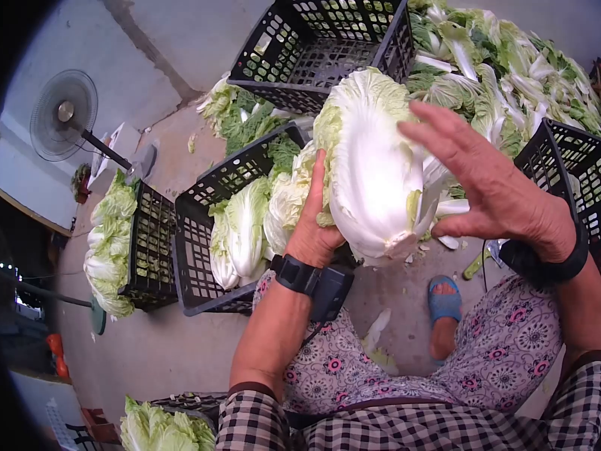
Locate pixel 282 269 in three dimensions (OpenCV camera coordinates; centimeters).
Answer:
(-2.2, 5.2, 27.0)

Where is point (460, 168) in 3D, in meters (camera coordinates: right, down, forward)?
(0.117, -0.044, 0.138)

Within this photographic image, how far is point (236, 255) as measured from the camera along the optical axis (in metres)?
0.588

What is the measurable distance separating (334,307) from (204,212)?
0.587m

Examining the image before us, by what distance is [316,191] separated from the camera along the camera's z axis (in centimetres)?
26.0

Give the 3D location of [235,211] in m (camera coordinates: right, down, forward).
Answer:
(-0.181, -0.039, 0.624)

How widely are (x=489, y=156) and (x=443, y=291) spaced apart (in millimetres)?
474

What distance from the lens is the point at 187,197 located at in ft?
2.031

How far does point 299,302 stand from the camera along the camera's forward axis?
0.268 metres

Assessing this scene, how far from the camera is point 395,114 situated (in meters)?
0.217

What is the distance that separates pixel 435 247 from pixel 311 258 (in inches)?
18.44

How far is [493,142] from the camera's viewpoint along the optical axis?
0.459m

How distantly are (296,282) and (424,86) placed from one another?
660 millimetres

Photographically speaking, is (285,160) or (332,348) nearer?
(332,348)

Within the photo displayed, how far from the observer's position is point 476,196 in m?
0.142

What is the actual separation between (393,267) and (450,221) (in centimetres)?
45.0

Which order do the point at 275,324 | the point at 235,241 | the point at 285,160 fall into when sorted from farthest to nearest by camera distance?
the point at 235,241, the point at 285,160, the point at 275,324

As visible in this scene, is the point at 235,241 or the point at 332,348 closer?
the point at 332,348

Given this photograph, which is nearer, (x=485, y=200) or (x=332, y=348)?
(x=485, y=200)

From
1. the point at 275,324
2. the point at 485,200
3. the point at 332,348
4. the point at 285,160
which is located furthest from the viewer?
the point at 285,160

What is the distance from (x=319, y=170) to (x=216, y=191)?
0.483 metres

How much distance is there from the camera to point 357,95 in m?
0.270

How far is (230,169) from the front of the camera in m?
0.595
